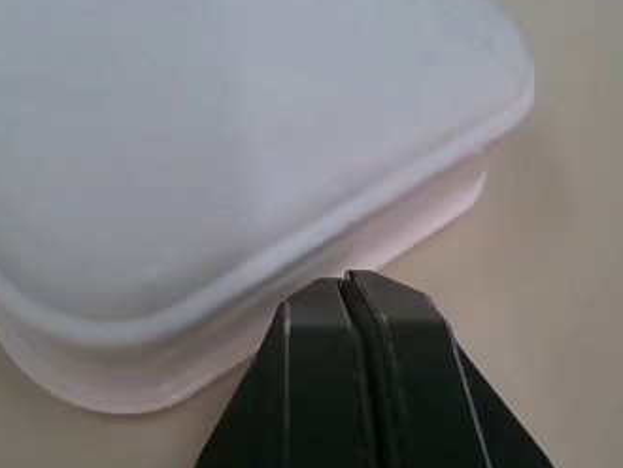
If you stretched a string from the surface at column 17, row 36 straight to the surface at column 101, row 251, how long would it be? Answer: Around 3.4 cm, point to point.
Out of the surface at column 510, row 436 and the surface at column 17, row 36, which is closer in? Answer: That would be the surface at column 510, row 436.
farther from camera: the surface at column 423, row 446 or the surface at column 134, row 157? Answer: Looks like the surface at column 134, row 157.
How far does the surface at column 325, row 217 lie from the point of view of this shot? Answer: It's 9.2 cm away.
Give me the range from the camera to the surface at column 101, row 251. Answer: I'd say 8.2 cm.
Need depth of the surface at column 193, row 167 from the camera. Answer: Estimated at 9.0 cm.
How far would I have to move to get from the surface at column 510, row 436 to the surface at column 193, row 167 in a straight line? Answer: Roughly 4.9 cm in a straight line.
